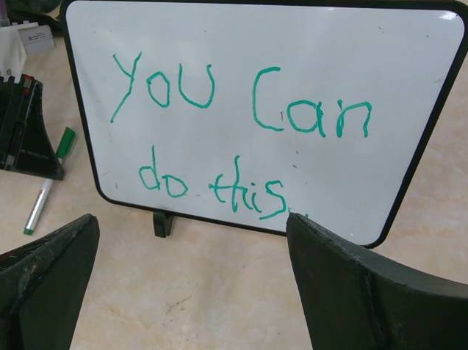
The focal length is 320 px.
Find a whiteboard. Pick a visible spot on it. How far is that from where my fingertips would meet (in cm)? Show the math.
Where the fingertips would meet: pixel (193, 220), depth ≈ 14.9 cm
Whiteboard: pixel (260, 106), depth ≈ 25.7 cm
Ahead = object depth - fingertip depth = 25.7 - 14.9 = 10.8 cm
Right of the fingertips ≈ 5.1 cm
Down from the fingertips ≈ -7.7 cm
Straight-line distance = √(ahead² + right² + down²) = √(10.8² + 5.1² + (-7.7)²) = 14.2 cm
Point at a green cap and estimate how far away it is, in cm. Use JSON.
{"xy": [67, 139], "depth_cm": 41.1}
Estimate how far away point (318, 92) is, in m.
0.238
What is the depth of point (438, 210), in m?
0.339
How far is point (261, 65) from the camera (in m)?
0.240
